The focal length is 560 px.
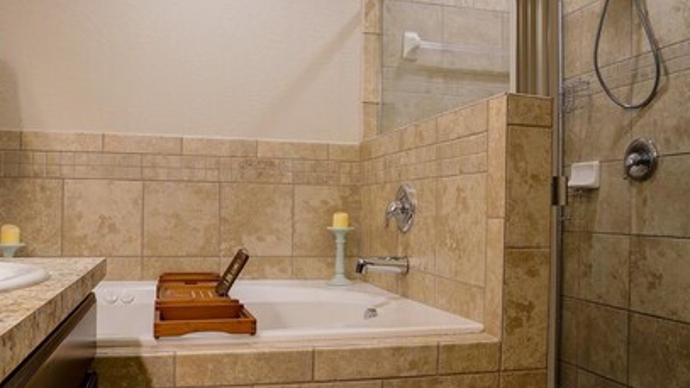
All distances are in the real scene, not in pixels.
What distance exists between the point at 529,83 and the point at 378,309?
34.2 inches

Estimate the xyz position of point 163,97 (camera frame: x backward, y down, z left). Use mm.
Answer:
(-2341, -408, 769)

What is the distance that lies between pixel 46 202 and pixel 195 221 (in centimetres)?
60

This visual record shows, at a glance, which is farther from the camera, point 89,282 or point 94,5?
point 94,5

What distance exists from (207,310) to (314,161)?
3.72 feet

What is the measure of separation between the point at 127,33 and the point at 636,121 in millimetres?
1957

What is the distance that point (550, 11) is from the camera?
1.62m

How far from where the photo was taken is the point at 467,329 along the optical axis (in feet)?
4.97

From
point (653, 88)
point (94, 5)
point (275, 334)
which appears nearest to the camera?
point (275, 334)

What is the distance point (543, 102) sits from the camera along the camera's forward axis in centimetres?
155

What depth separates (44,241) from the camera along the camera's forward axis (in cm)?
220

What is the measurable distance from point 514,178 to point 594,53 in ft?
2.38

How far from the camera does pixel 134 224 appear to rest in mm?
2270

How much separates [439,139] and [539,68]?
0.36 m

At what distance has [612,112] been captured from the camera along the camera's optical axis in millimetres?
1919

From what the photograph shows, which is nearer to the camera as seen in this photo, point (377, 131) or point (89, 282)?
point (89, 282)

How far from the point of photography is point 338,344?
140 cm

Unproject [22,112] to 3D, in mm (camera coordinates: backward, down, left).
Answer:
(-2207, -329, 1305)

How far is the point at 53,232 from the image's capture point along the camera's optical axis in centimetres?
220

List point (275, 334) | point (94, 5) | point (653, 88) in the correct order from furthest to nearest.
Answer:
point (94, 5) → point (653, 88) → point (275, 334)

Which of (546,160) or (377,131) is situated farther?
(377,131)

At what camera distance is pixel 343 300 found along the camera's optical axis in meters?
2.10

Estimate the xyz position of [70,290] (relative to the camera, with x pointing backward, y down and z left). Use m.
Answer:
(-0.78, 0.14, 0.39)
